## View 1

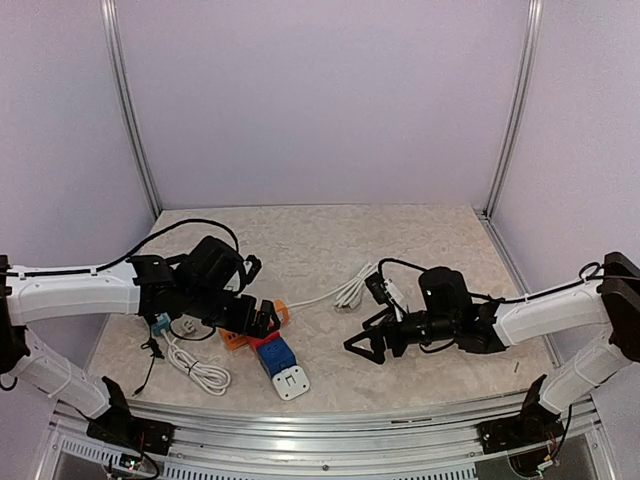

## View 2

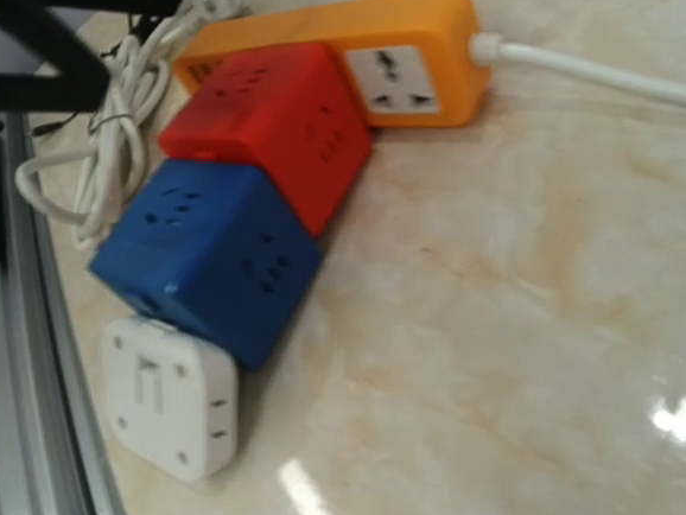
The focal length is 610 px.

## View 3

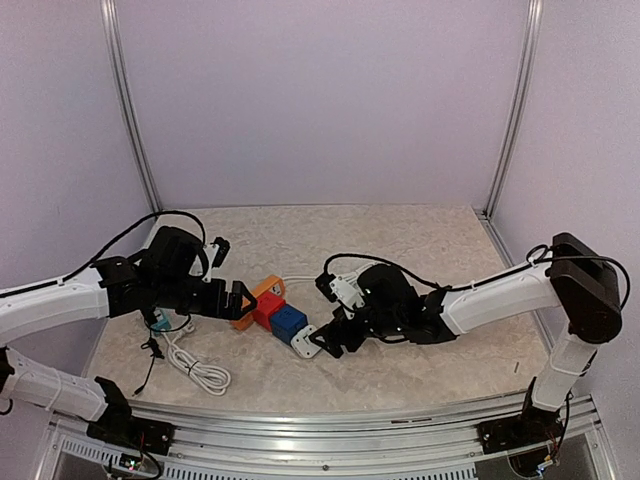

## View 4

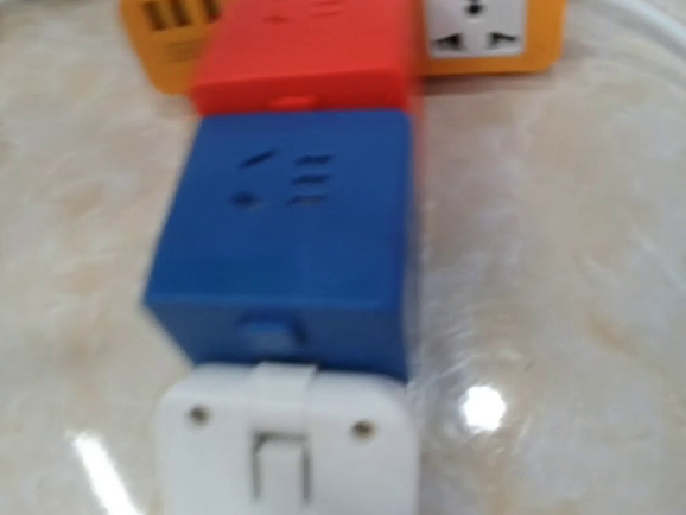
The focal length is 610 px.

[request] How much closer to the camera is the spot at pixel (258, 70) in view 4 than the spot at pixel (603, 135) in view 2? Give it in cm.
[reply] 7.0 centimetres
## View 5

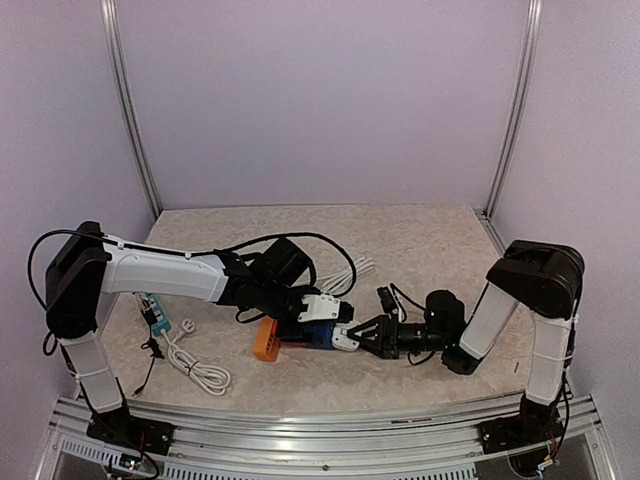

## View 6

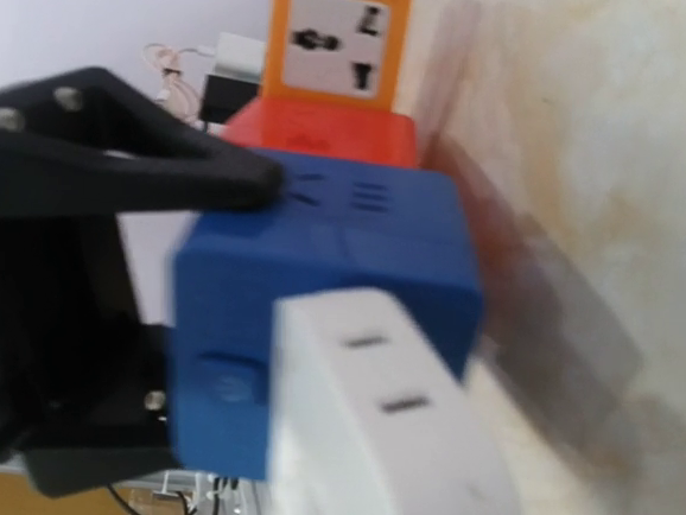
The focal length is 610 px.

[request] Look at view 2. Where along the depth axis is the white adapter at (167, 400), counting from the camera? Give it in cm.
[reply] 22.1 centimetres
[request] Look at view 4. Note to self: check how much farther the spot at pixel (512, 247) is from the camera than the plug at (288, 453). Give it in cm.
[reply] 5.2 centimetres
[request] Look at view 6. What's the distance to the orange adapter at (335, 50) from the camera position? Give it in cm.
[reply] 21.2 centimetres
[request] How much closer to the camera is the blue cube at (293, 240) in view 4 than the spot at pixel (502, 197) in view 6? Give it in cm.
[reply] 4.3 centimetres
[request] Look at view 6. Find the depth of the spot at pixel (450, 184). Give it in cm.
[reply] 14.9 centimetres
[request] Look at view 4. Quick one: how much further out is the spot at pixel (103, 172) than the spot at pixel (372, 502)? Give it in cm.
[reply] 9.9 centimetres
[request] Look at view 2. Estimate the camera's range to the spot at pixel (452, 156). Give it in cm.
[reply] 25.3 centimetres
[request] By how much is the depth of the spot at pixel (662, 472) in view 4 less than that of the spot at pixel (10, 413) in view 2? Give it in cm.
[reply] 15.9 centimetres
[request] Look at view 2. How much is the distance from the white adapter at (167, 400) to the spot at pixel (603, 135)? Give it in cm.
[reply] 19.6 centimetres
